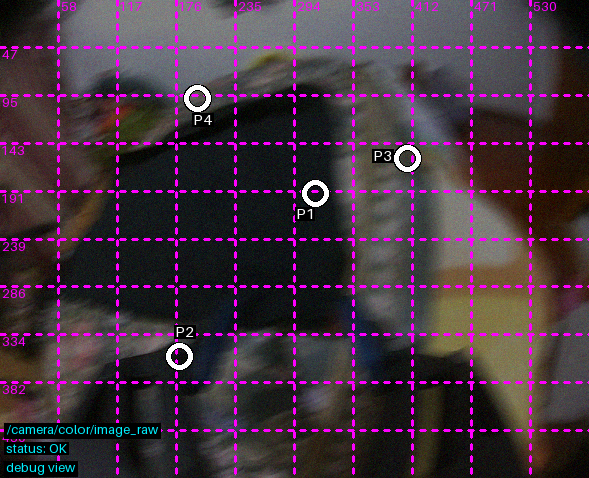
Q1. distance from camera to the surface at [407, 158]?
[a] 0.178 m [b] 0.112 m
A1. a

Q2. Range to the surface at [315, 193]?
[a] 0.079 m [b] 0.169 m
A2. b

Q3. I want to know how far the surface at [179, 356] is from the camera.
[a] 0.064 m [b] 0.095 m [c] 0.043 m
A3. a

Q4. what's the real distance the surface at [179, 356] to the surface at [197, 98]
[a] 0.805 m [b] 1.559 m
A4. a

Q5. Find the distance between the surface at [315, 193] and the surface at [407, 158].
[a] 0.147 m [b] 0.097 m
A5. b

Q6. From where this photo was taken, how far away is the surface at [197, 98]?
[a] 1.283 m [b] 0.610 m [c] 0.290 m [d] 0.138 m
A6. b

